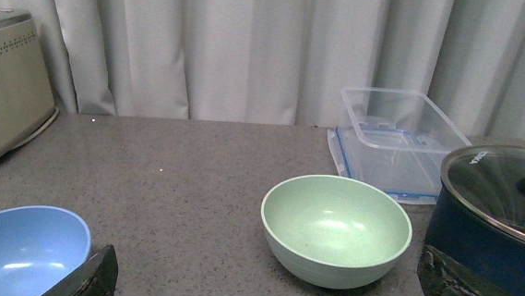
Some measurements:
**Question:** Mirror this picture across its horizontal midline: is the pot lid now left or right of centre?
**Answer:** Right

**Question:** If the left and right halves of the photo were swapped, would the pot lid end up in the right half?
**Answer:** No

